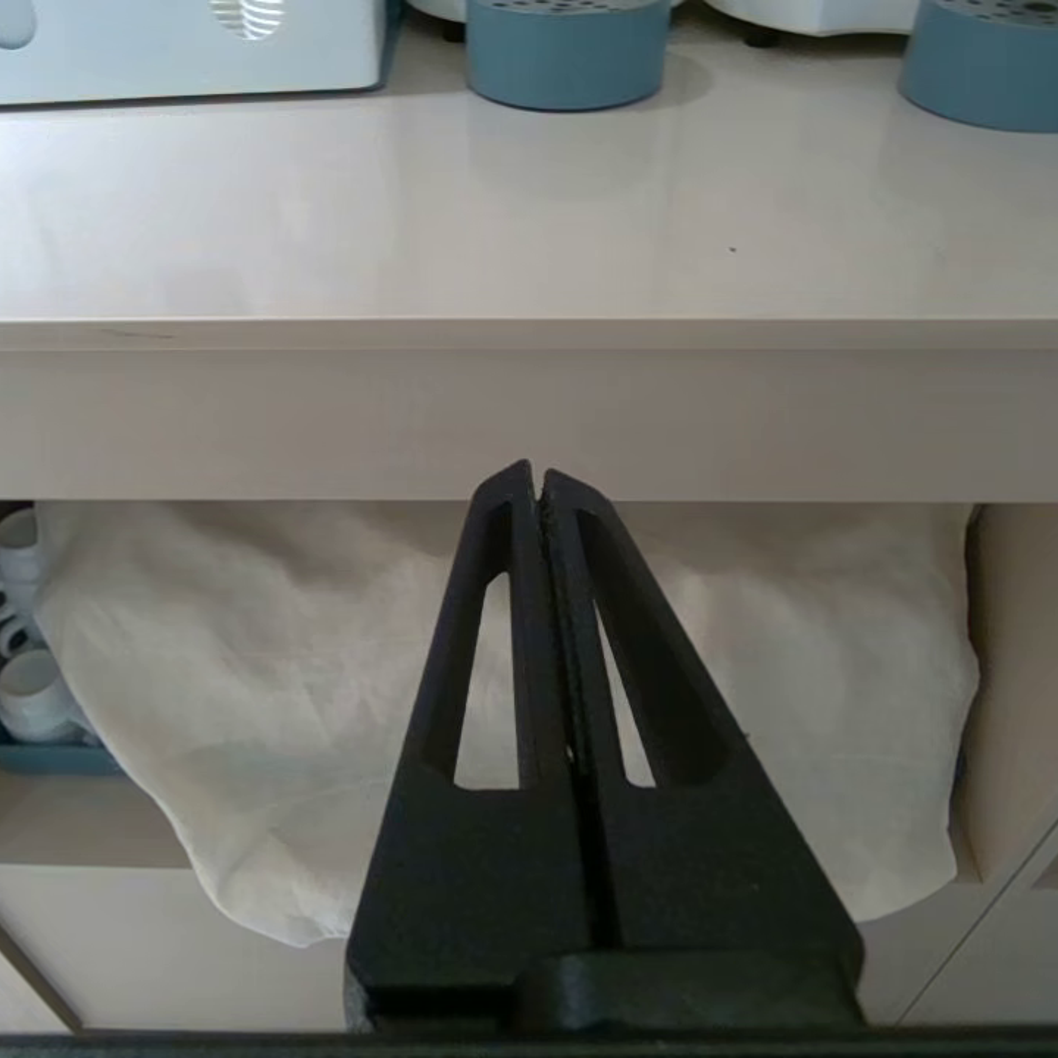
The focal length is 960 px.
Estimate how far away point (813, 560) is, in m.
0.68
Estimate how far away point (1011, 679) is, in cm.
67.9
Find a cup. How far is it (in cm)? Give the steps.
Location: (38, 714)
Edges: (11, 658), (55, 743)
Size in the image = √((55 − 11)² + (743 − 658)²) = 96 px
Real size ≈ 7.7 cm
Depth = focal length × real size ÷ size in the image = 960 × 7.7 ÷ 96 = 77.0 cm
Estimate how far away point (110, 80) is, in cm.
56.5
